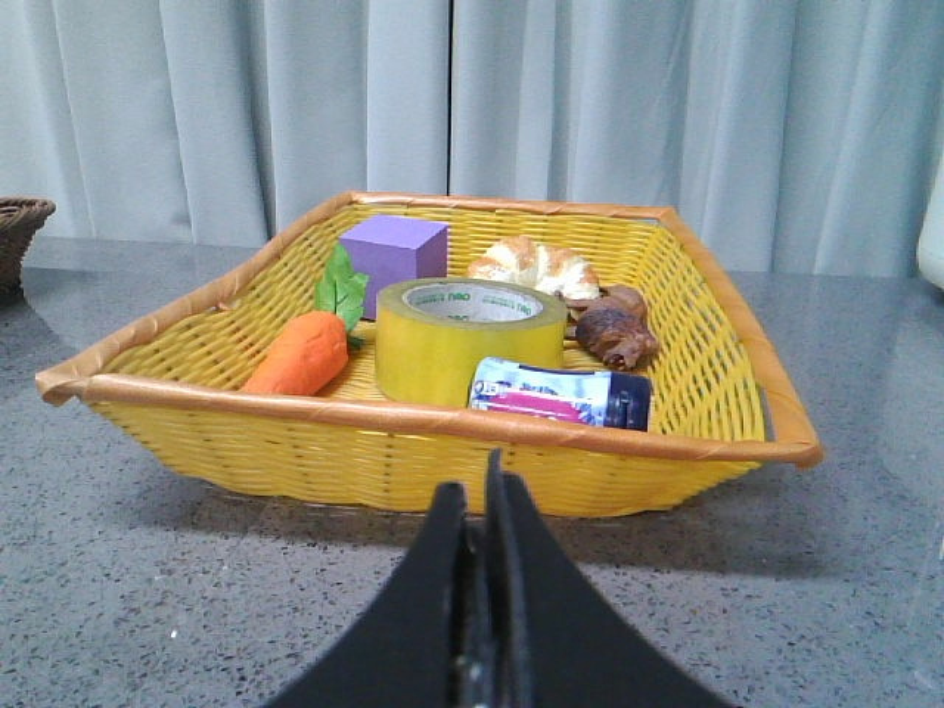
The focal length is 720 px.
- the toy carrot near x=306, y=354 lateral position vs fingertips: 9.2 centimetres to the left.
- end effector advance needed to reach the yellow basket near x=129, y=384: 14.7 centimetres.
- the yellow basket near x=129, y=384 left/right of gripper: Left.
- forward fingertip travel left to the toy carrot near x=306, y=354: 26.6 centimetres.
